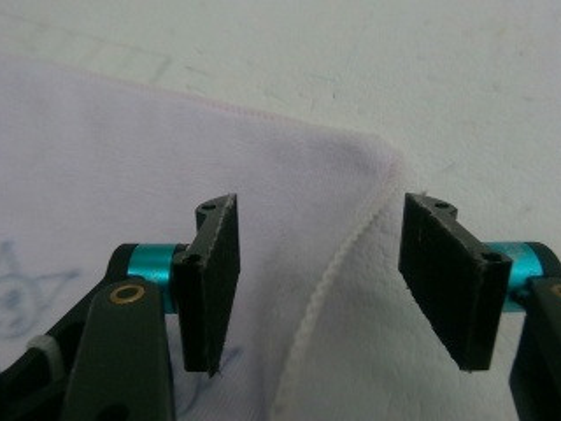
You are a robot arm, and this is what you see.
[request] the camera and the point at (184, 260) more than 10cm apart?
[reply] nope
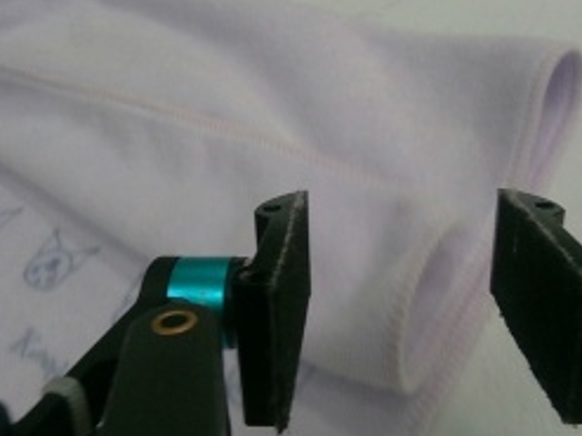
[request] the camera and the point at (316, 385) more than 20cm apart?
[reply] nope
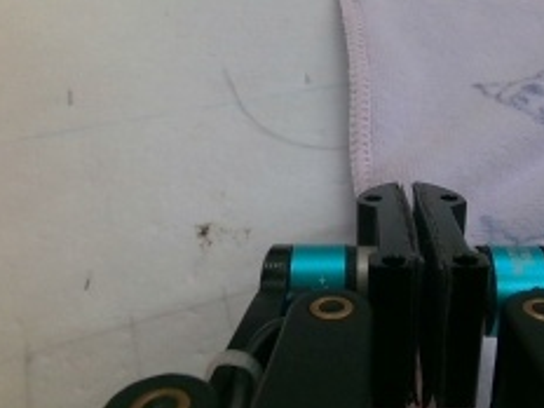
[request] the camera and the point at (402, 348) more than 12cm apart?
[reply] nope
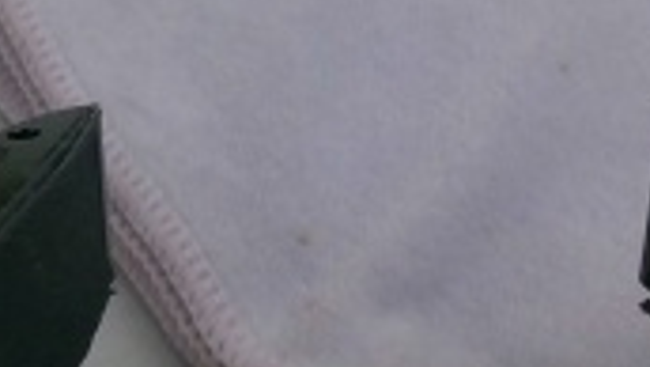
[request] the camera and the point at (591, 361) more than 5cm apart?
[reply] yep
